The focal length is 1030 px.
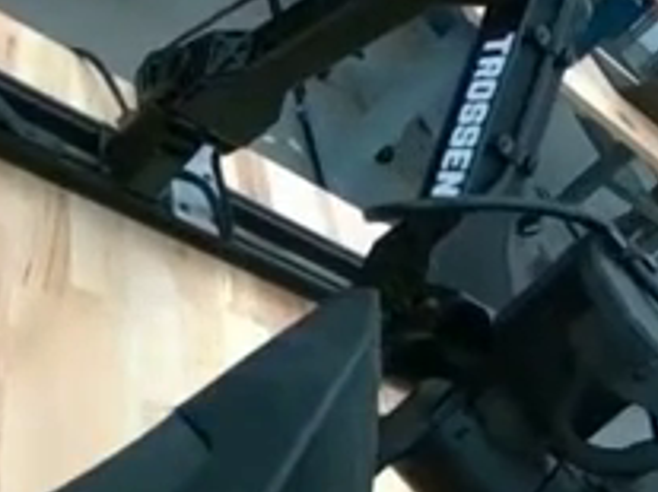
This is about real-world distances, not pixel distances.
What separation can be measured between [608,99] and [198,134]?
210.8 cm

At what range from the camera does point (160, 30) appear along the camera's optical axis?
2789mm

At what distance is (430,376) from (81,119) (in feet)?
1.513

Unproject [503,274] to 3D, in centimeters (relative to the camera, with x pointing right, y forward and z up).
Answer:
(8.0, 46.8, -1.3)

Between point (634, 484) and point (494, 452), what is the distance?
70 mm

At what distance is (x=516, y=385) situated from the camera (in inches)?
16.56

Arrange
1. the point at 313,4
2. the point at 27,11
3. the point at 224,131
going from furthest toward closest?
the point at 27,11 > the point at 224,131 > the point at 313,4

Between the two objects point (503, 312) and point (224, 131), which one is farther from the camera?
point (224, 131)

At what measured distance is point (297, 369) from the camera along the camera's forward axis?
0.084 metres

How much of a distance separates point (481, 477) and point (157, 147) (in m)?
0.441

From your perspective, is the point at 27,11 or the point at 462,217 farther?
the point at 27,11

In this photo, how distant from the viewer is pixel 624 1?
287.0 cm

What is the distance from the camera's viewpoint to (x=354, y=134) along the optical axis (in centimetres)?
306.9

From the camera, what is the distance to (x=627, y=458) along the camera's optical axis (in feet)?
1.397

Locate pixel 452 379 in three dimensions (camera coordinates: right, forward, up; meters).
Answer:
(0.053, 0.438, -0.055)

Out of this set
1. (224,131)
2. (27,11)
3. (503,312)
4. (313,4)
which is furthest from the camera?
(27,11)

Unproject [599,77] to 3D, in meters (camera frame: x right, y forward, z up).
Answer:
(0.754, 2.792, 0.468)

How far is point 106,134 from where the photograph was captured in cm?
81.8

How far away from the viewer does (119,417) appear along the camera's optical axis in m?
0.670

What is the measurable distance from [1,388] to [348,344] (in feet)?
1.860

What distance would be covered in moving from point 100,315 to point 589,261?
404 millimetres

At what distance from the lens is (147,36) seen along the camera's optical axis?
2.719m
